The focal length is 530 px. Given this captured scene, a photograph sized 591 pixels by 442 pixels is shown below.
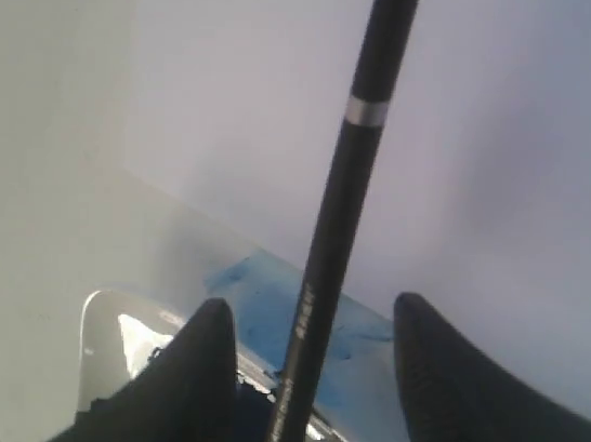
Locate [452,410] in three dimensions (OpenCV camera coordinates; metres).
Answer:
(0.022, 0.027, 0.078)

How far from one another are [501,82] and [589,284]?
0.055 m

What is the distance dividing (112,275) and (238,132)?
0.118 meters

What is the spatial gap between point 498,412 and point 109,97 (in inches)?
8.92

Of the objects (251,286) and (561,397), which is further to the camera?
(251,286)

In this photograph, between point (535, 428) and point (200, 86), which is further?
point (200, 86)

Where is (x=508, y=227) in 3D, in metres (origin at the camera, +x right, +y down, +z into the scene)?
(0.056, 0.002, 0.141)

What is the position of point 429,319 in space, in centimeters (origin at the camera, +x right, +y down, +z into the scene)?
(2.5, 1.9, 10.2)

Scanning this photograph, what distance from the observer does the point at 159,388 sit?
0.277 feet

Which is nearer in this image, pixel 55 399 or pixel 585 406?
pixel 585 406

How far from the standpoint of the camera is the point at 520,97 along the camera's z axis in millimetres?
134

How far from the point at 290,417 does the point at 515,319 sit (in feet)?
0.231

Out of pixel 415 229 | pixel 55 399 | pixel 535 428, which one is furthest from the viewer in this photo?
pixel 55 399

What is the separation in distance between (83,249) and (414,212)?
0.645ft

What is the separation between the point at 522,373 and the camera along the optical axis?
0.145m

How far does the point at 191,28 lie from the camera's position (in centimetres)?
20.7

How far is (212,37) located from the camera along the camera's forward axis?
7.89 inches

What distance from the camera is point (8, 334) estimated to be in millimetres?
370

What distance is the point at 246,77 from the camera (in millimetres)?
193

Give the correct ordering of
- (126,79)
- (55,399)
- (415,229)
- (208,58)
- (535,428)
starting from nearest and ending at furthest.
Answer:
(535,428), (415,229), (208,58), (126,79), (55,399)

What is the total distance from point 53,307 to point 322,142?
8.76 inches

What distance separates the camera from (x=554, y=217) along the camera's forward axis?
0.133 m

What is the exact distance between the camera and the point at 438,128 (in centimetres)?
14.9
